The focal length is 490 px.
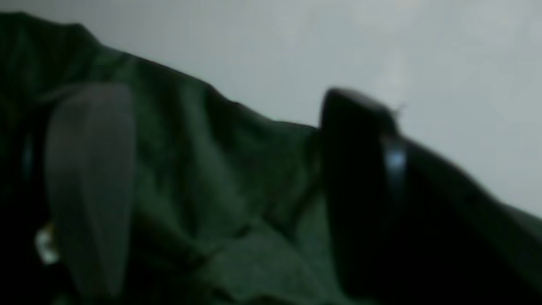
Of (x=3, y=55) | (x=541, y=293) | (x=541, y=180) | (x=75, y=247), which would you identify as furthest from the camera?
(x=3, y=55)

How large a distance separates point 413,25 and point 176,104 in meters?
0.13

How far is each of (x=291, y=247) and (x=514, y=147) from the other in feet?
0.32

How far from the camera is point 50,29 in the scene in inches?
12.60

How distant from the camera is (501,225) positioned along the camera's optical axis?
0.07 m

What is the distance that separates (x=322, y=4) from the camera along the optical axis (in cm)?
26.6

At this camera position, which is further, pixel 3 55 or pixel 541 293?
pixel 3 55

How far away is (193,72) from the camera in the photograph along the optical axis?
10.93 inches

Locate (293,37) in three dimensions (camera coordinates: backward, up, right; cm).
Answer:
(-26.3, 6.1, 1.1)

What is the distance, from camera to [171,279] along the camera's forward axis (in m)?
0.20

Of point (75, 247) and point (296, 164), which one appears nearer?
point (75, 247)

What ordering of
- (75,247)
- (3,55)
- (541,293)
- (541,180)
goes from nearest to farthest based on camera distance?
1. (541,293)
2. (75,247)
3. (541,180)
4. (3,55)

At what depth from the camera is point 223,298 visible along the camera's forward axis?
193 millimetres

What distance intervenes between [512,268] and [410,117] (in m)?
0.17

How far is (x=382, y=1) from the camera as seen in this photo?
25.3 centimetres

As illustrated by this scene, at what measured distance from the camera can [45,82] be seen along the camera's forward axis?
0.30 metres

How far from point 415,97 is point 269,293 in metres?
0.11

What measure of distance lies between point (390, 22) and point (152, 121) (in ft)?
0.43

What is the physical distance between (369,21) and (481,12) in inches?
1.98

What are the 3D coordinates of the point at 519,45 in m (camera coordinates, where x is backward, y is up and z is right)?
(-0.221, 0.046, 0.106)

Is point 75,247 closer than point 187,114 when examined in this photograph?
Yes

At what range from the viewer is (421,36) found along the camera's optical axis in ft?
0.78

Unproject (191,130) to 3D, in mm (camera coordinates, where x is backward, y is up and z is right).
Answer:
(-249, 11, -42)
